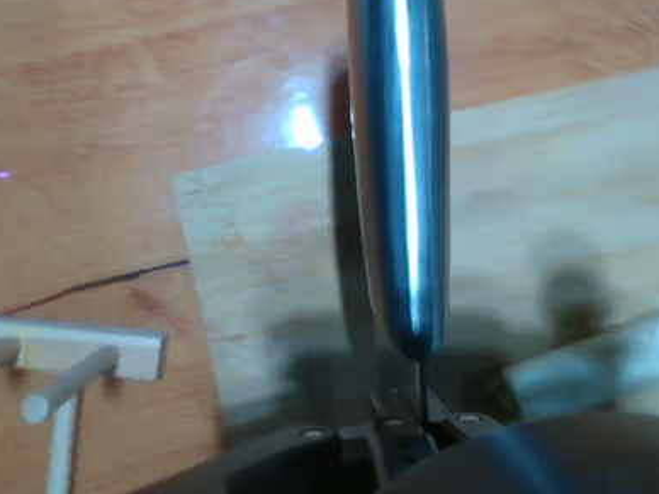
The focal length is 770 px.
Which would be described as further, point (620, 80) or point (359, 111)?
point (620, 80)

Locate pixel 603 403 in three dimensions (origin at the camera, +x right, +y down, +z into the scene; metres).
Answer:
(0.111, 0.063, 0.323)

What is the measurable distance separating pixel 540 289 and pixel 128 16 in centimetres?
21.9

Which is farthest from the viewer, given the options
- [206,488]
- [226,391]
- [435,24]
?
[226,391]

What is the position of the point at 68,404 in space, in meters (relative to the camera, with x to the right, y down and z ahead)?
(-0.114, 0.069, 0.331)

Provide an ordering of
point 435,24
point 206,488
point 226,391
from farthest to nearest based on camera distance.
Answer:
point 226,391 > point 435,24 > point 206,488

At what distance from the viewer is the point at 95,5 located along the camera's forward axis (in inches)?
13.47

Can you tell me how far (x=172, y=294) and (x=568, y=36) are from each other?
212mm

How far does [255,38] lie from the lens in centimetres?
34.5

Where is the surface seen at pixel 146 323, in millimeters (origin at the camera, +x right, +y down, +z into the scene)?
(-83, 35, 345)

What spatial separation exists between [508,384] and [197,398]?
0.444 feet

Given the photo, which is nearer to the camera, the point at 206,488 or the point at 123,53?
the point at 206,488

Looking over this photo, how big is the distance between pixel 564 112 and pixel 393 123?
0.600 feet

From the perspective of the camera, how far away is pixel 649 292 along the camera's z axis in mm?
338

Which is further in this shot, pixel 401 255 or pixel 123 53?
pixel 123 53

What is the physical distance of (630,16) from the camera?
1.152 feet

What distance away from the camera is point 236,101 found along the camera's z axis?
0.34m

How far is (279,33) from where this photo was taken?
0.34 m

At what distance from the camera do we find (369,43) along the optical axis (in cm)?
17.5

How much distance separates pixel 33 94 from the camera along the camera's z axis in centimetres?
34.1

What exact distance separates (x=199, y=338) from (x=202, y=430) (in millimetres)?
42

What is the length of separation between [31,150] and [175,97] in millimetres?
70

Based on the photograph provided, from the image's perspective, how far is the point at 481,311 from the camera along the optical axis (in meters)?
0.34
